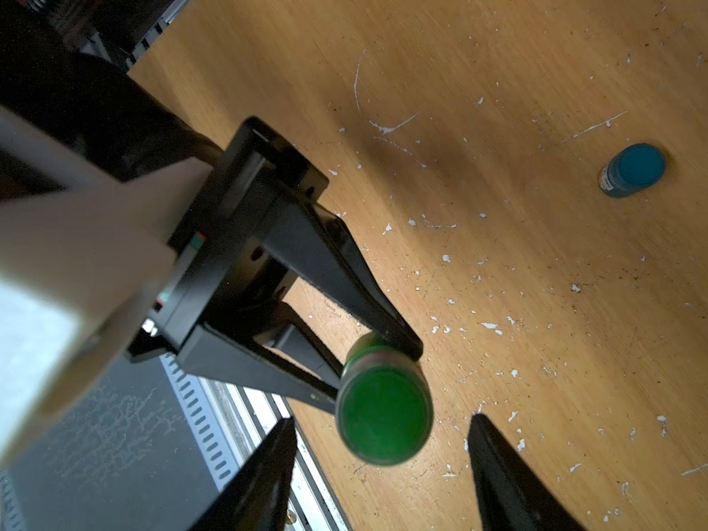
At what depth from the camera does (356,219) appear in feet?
1.07

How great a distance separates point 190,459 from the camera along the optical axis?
0.39 m

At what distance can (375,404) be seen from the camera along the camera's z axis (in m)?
0.09

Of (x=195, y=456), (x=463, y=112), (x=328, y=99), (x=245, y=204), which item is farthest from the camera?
(x=195, y=456)

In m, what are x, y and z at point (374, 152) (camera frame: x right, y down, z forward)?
(0.024, -0.115, 0.322)

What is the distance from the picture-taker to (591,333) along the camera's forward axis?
0.819ft

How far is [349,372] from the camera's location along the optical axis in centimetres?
10.1

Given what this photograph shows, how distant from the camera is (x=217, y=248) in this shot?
111mm

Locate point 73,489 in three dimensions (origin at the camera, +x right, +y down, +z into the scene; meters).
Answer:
(-0.397, 0.297, 0.455)

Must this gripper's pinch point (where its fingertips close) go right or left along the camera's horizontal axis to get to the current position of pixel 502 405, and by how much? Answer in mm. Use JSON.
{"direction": "right", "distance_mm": 134}

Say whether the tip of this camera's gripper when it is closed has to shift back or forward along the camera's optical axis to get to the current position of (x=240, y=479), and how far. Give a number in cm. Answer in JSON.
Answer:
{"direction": "back", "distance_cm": 2.2}

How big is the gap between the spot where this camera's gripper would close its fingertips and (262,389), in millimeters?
53

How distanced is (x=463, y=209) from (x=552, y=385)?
0.565ft

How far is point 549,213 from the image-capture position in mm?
263

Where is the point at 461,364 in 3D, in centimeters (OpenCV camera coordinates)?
(10.7, 9.1, 28.6)

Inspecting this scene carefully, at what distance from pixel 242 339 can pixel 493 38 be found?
13.46 inches

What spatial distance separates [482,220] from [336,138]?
0.591 ft

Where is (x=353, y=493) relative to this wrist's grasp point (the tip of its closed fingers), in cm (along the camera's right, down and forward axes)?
(-0.7, 17.7, 22.5)

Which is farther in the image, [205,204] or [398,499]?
[398,499]

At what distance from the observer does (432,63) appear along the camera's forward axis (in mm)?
304

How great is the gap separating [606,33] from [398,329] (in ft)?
1.10

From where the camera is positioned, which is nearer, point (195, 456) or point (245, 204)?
point (245, 204)

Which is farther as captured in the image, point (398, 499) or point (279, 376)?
point (398, 499)

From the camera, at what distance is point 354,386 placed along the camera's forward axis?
0.10 metres

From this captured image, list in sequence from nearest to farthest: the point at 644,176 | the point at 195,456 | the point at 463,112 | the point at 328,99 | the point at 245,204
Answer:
the point at 245,204, the point at 644,176, the point at 463,112, the point at 328,99, the point at 195,456

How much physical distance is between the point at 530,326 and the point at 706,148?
197mm

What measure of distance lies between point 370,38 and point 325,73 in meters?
0.06
